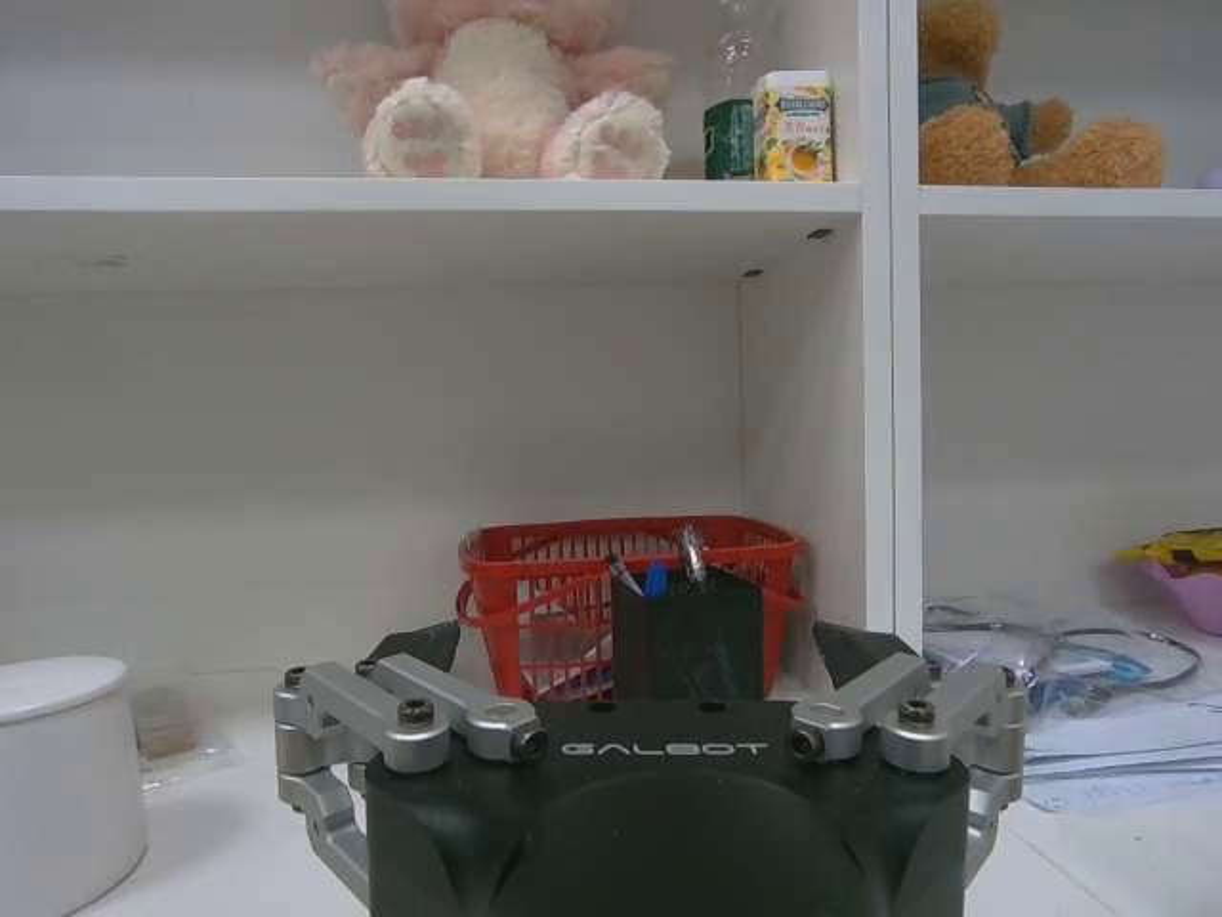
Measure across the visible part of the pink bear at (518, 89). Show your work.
Actual size ≈ 24.1 cm
Opposite edges: (329, 89), (669, 89)
Size in pixels = 669 - 329 = 340 px
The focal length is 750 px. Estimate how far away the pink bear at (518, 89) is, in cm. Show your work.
Depth = focal length × actual size / size in pixels = 750 × 24.1 / 340 = 53.2 cm
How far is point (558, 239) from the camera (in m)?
0.493
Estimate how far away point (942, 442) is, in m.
0.724
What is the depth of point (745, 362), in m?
0.676
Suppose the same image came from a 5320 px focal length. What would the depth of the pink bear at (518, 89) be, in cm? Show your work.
Depth = focal length × actual size / size in pixels = 5320 × 24.1 / 340 = 377.1 cm
